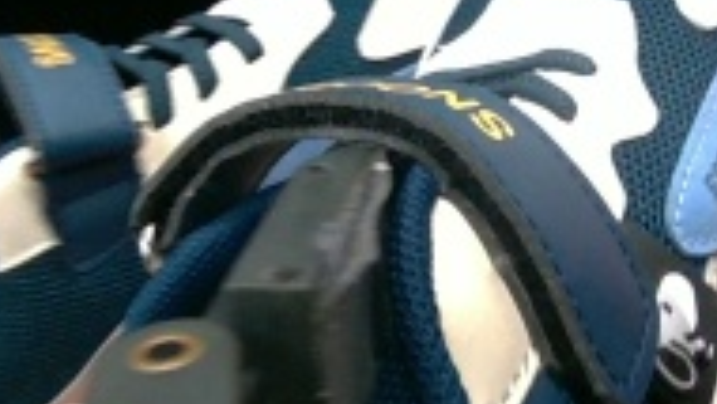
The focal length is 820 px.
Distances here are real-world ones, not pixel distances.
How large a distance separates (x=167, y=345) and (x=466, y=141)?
42mm

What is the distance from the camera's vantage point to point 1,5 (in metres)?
1.113

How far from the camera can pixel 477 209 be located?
0.098 m

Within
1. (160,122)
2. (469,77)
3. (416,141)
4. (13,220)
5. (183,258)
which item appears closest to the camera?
(416,141)

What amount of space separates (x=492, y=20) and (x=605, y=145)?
1.91 inches

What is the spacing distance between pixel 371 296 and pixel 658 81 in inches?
3.35

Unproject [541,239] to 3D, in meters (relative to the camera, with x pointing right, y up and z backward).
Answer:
(0.021, -0.004, -0.094)

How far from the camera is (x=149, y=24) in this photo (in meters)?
1.256

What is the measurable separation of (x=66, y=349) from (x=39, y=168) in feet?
0.135

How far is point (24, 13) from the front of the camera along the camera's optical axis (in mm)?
1134

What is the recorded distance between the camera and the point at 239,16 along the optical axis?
9.31 inches

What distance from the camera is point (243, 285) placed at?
7.3 cm

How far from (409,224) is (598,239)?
2.7cm

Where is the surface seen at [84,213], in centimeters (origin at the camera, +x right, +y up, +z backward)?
(-5.9, -0.2, -19.2)

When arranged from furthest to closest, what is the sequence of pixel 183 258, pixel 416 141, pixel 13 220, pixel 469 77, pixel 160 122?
pixel 160 122, pixel 13 220, pixel 469 77, pixel 183 258, pixel 416 141

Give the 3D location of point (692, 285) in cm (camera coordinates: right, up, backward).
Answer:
(4.9, -1.2, -11.5)

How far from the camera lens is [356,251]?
0.259 ft

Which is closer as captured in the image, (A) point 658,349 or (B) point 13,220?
(A) point 658,349

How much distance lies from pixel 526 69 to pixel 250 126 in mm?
56

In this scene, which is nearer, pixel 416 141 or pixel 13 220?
pixel 416 141

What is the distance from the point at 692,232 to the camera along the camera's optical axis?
12.3cm

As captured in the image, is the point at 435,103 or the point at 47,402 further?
the point at 47,402

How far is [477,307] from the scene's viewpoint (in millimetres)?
97
